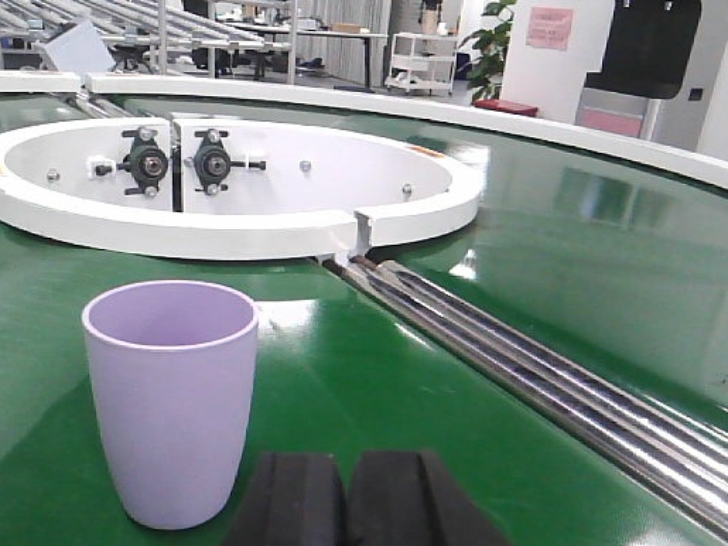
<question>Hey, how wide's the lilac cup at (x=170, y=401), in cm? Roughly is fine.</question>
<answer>about 7 centimetres</answer>
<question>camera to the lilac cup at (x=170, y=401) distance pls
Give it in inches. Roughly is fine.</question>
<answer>about 12 inches</answer>
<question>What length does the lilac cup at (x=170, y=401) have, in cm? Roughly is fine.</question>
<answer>about 12 centimetres</answer>
